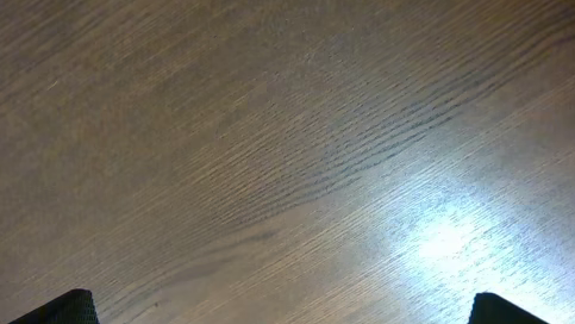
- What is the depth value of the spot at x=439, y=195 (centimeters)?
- It's about 30 cm away.
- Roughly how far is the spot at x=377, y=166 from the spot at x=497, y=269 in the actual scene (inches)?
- It's about 6 in.
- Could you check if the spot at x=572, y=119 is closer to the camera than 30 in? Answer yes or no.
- Yes
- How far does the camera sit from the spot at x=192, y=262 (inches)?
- Roughly 11 in from the viewpoint.
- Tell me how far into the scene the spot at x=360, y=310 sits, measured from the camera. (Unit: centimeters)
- About 32 cm from the camera.
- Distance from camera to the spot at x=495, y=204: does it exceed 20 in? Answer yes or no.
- No
